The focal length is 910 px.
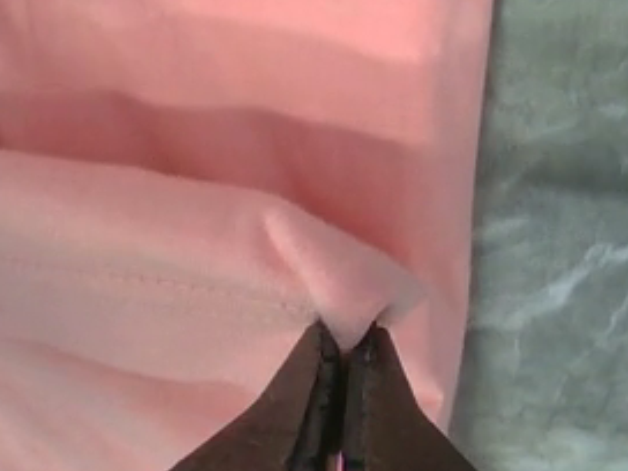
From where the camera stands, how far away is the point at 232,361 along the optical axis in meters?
0.17

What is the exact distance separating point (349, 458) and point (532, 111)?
97 mm

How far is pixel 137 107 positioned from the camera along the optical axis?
18.7 cm

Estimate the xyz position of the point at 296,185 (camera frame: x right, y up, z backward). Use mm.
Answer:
(-3, 10, -183)

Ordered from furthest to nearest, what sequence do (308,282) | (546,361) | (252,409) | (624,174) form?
(546,361) → (624,174) → (308,282) → (252,409)

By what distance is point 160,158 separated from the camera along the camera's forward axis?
19.0 centimetres

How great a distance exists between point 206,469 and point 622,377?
12.4cm

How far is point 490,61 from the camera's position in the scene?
0.17m

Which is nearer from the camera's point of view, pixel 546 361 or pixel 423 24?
pixel 423 24

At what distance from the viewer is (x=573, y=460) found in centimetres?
20.2

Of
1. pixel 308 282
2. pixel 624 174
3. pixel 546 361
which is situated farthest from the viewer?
pixel 546 361

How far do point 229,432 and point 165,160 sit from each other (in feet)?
0.33

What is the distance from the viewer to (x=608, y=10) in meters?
0.15

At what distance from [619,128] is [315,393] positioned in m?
0.09

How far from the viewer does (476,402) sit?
20.3 centimetres

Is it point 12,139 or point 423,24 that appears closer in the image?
point 423,24

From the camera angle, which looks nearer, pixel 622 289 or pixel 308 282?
pixel 308 282

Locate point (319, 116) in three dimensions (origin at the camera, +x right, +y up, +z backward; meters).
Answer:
(0.001, 0.023, -0.176)

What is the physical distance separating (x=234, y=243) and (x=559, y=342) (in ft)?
0.26

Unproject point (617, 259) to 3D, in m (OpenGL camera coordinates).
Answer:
(0.060, -0.005, -0.175)

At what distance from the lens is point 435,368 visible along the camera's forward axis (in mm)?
192

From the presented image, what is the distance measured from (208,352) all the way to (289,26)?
0.203 feet

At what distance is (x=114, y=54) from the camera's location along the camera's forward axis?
0.602ft
